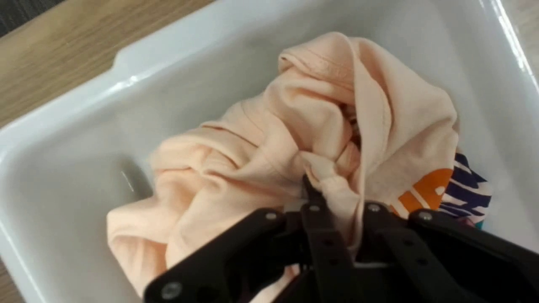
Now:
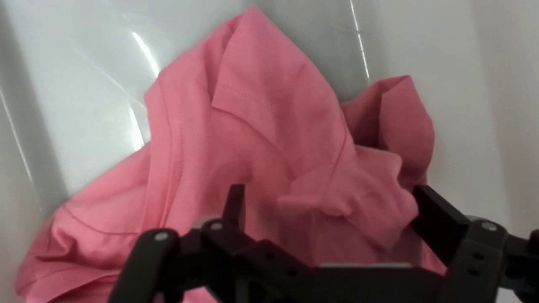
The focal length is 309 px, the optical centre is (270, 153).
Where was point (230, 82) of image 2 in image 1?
hidden
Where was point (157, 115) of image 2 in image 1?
hidden
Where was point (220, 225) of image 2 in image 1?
on the gripper
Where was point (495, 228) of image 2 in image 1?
on the gripper
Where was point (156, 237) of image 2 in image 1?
on the gripper
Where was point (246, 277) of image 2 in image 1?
on the gripper
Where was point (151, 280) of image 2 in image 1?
on the gripper
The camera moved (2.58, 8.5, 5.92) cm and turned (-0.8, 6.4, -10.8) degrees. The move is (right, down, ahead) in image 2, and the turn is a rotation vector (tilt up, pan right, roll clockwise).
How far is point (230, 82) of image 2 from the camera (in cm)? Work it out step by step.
Same point in image 1: hidden, so can't triangulate
Depth ~ 16.8 cm
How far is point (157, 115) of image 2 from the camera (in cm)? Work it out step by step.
Same point in image 1: hidden, so can't triangulate
Depth ~ 18.0 cm
